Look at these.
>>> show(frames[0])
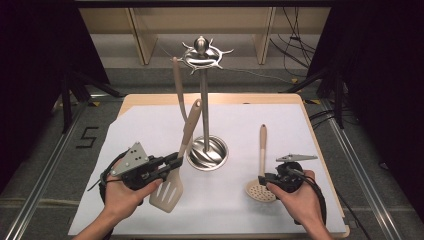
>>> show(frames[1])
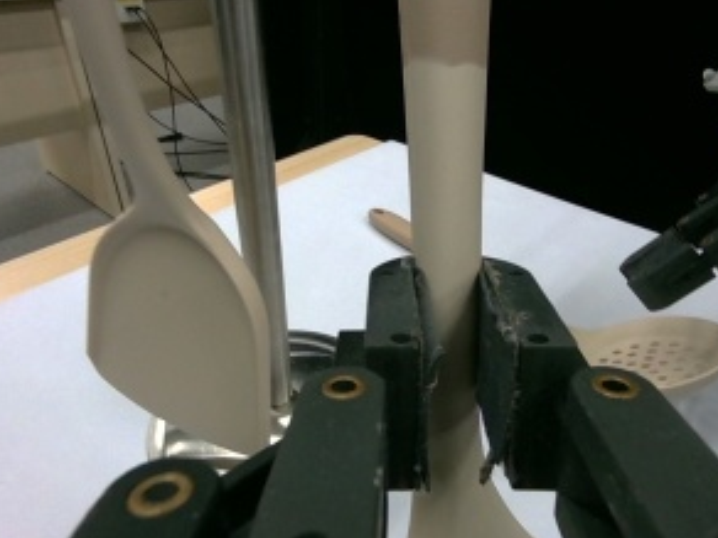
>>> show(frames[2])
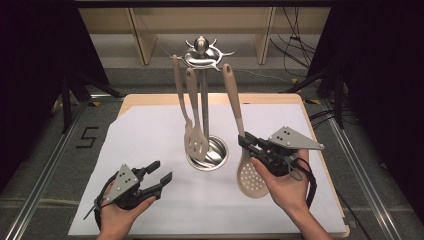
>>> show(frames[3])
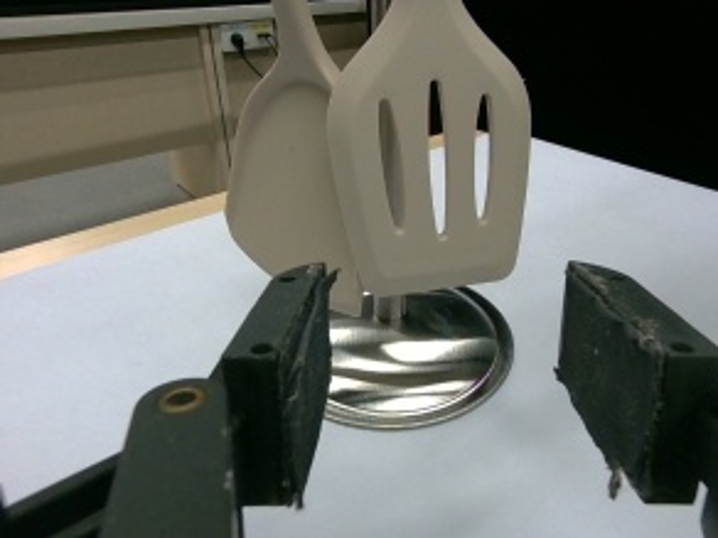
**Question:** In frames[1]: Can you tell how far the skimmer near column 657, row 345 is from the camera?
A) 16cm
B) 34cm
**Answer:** B

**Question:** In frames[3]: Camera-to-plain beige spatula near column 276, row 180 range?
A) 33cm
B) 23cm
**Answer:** B

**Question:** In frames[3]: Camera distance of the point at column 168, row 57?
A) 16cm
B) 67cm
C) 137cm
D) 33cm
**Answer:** C

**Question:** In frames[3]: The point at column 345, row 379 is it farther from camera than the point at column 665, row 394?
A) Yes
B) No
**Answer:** A

